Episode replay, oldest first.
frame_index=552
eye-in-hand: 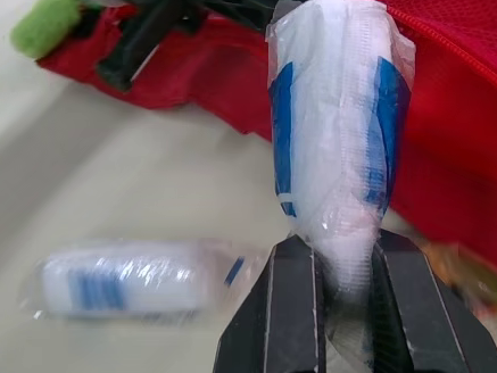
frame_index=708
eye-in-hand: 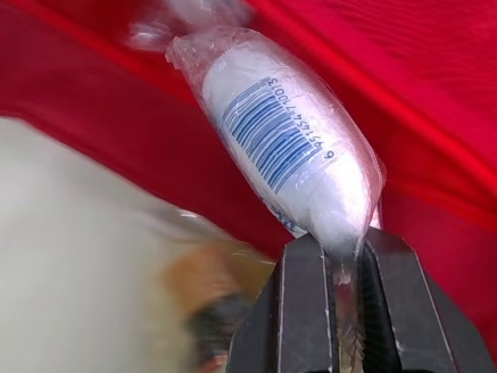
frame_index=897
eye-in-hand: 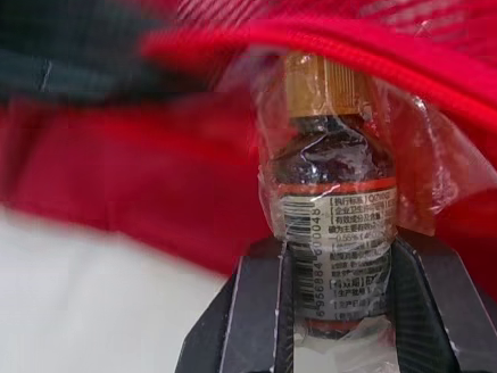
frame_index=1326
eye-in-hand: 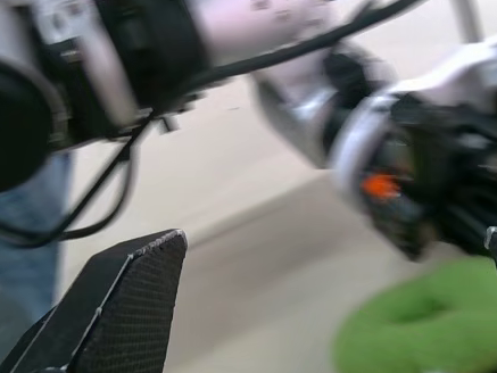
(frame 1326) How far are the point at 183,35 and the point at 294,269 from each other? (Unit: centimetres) Around 13.3 centimetres.
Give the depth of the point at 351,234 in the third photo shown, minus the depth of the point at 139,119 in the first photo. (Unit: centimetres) -15.8 centimetres.
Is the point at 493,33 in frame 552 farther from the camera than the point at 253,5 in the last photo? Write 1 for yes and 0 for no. 0
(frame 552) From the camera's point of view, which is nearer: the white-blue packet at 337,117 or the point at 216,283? The white-blue packet at 337,117.
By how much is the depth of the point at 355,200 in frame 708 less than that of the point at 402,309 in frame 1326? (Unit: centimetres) 8.7 centimetres.
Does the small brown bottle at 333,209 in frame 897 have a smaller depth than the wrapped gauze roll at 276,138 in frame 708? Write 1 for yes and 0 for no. 1
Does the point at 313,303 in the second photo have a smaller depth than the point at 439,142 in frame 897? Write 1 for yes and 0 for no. 1
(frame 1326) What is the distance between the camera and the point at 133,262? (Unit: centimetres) Around 7.6 centimetres.
